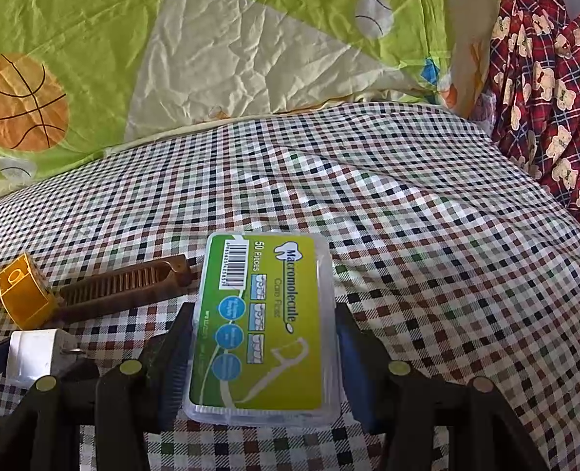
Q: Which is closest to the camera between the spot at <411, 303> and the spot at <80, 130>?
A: The spot at <411, 303>.
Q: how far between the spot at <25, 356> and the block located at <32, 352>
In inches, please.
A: 0.3in.
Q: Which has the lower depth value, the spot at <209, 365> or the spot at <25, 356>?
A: The spot at <209, 365>.
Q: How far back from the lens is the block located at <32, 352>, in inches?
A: 4.4in.
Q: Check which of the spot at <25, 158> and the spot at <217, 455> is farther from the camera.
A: The spot at <25, 158>.
